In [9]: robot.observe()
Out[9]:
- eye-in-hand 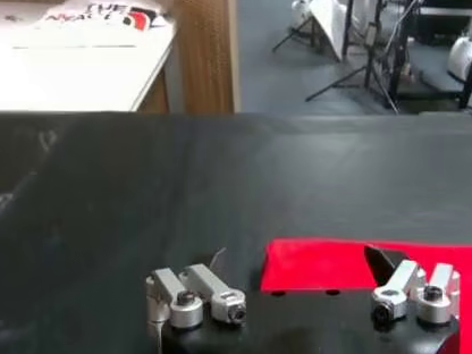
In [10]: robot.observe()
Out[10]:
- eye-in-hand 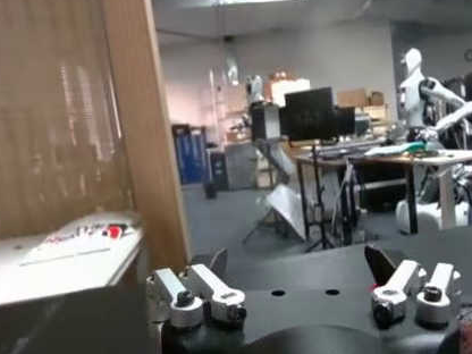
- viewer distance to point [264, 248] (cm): 333.2
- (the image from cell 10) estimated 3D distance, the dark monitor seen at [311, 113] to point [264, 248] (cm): 145.6
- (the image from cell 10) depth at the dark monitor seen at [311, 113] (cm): 234.0
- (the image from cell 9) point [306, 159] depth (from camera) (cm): 36.7
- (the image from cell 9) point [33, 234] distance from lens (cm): 29.9
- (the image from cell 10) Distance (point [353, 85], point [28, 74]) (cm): 639.9
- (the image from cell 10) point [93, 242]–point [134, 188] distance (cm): 50.1
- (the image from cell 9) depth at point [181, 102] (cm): 106.5
